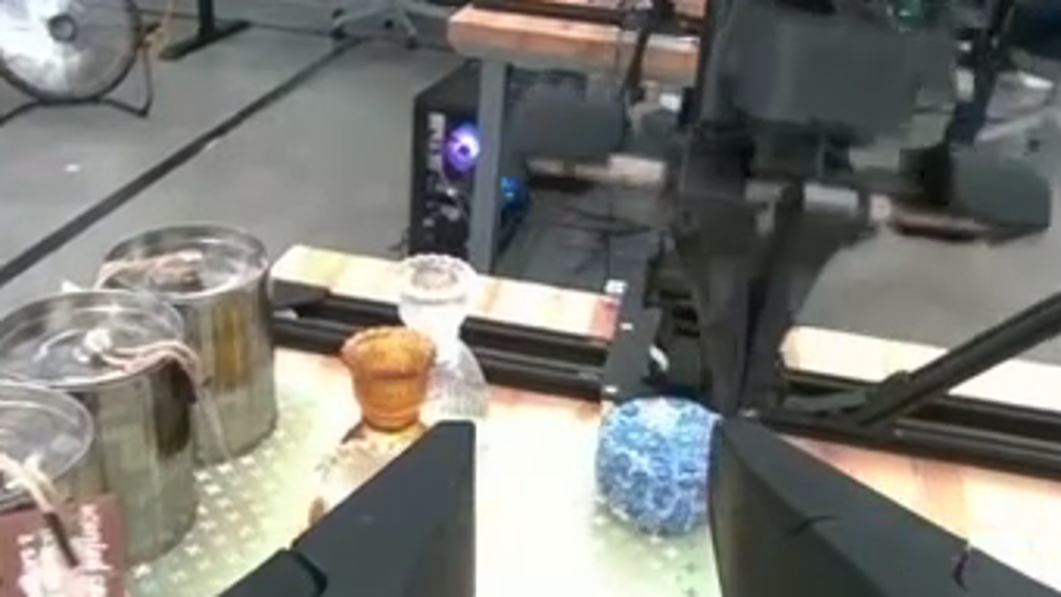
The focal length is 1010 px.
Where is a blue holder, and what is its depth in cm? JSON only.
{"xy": [654, 467], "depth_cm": 45.3}
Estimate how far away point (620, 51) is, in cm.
213.4
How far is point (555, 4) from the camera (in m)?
2.279
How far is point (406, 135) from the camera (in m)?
4.006
